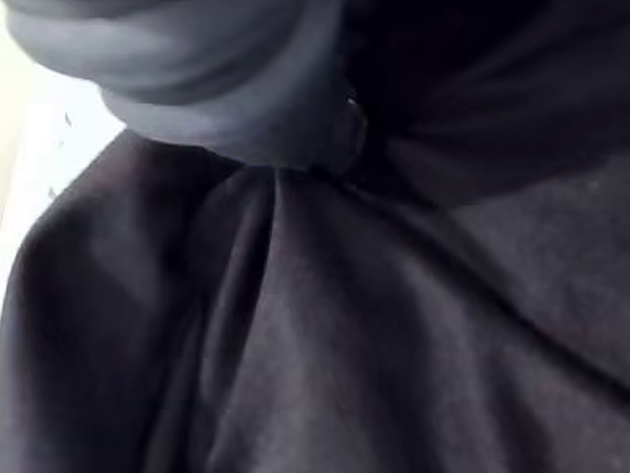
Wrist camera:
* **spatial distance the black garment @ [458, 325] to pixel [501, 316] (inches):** 0.3
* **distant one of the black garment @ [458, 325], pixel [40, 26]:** black garment @ [458, 325]
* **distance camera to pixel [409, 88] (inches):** 4.3
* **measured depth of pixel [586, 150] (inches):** 3.8
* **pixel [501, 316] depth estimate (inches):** 3.7
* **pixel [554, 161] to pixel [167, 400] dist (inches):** 3.7
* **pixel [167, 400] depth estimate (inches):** 4.0
